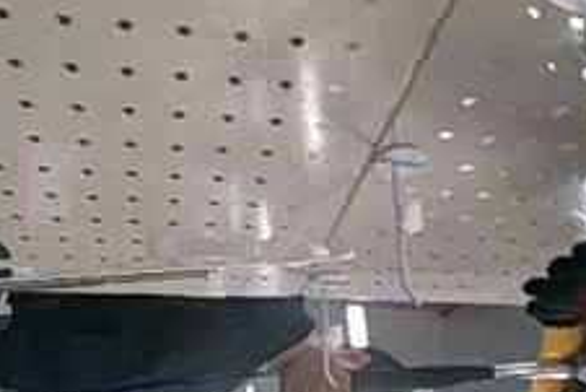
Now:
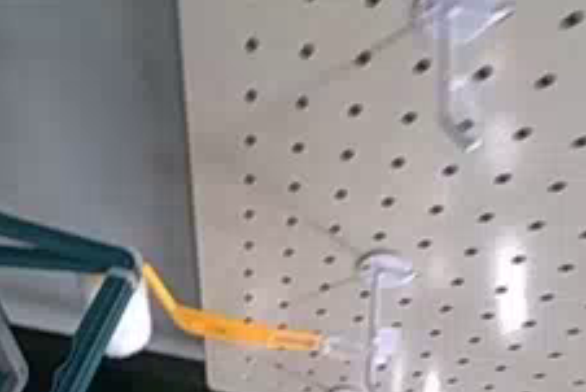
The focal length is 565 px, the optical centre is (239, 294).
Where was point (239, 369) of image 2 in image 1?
out of view
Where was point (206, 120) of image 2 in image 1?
out of view
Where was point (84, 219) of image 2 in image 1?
out of view
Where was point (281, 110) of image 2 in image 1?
out of view
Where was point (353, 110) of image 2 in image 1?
out of view
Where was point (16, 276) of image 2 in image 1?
out of view
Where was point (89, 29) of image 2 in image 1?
out of view
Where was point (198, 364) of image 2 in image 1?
out of view
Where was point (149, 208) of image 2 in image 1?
out of view
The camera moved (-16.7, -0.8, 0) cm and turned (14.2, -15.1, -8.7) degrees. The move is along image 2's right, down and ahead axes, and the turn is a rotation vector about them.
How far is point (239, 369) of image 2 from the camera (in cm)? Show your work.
In image 1: out of view, so can't triangulate
Depth: about 52.8 cm
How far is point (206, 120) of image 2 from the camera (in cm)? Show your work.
In image 1: out of view, so can't triangulate
Depth: about 33.4 cm
